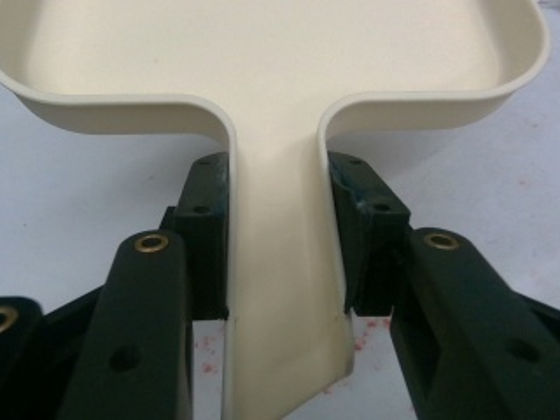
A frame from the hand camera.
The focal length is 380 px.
Operator: Can you tell how far pixel x=228, y=90 is from the camera? Roughly is fine.
Robot: I'd estimate 12cm.
Operator: Can you tell me whether pixel x=139, y=214 or pixel x=244, y=312 is closer to the camera?
Robot: Pixel x=244, y=312 sits closer.
Operator: Please tell me the depth of pixel x=504, y=321 as seen from the camera. Roughly is fine.
Robot: Close to 6cm.
Operator: Now find how far pixel x=244, y=312 is from pixel x=139, y=214. Roughly is fine.
Robot: Approximately 13cm.
Operator: the camera and pixel x=275, y=317 more than 5cm apart?
Robot: yes
Operator: Give the 3D distance separating pixel x=504, y=321 and pixel x=2, y=23. Roughly is fine.
Robot: Somewhere around 15cm.
Operator: What's the distance from my viewpoint to pixel x=2, y=23? Roughly is fine.
Robot: Around 11cm.
